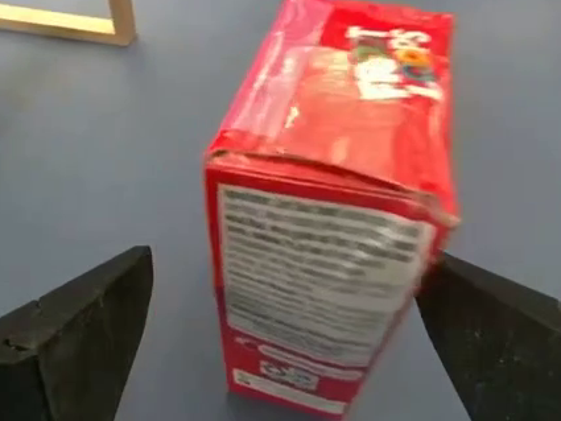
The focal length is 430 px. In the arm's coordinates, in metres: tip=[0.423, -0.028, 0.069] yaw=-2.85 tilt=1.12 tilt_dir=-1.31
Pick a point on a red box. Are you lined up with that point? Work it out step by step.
Red box: pixel (334, 207)
Going straight down, the gripper lands at: (284, 265)
Offset right in the image ≈ 0.001 m
Offset up in the image ≈ -0.019 m, ignoring height (the point only appears above the landing spot because of the viewpoint)
Image right, in the arm's axes = (cos(yaw), sin(yaw)) = (cos(-2.85), sin(-2.85)) = (-0.958, -0.287)
Image up, in the arm's axes = (-sin(yaw), cos(yaw)) = (0.287, -0.958)
Move = offset right × image right + offset up × image up = 0.001 × (-0.958, -0.287) + (-0.019) × (0.287, -0.958) = (-0.006, 0.018) m
Goal = tip + move = (0.423, -0.028) + (-0.006, 0.018) = (0.417, -0.010) m
Length of the move = √((-0.006)² + 0.018²) = 0.019 m
Lined up (within 0.02 m)? 0.019 < 0.02, so yes
